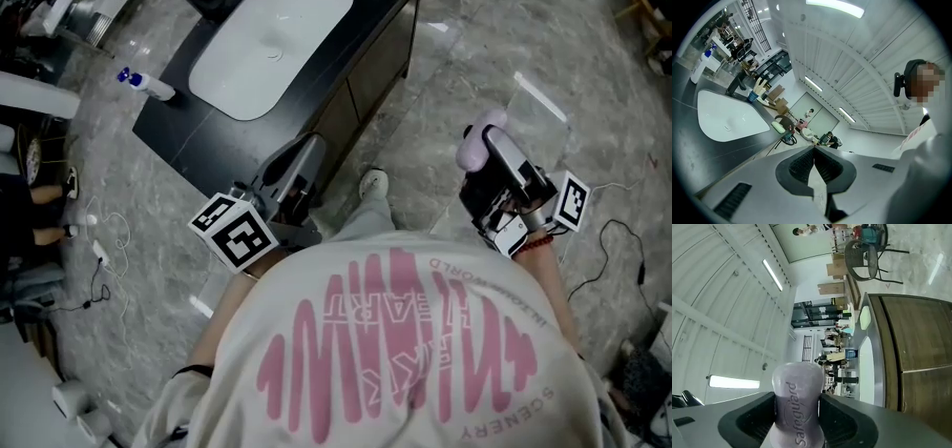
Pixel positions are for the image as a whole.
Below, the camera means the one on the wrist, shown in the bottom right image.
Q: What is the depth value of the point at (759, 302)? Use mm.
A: 2570 millimeters
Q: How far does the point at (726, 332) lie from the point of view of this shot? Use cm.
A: 138.5 centimeters
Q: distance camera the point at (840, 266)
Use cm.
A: 356.4 centimeters
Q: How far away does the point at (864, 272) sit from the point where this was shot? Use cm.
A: 231.8 centimeters
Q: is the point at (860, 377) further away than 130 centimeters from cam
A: nope
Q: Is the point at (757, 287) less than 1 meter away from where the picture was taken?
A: nope
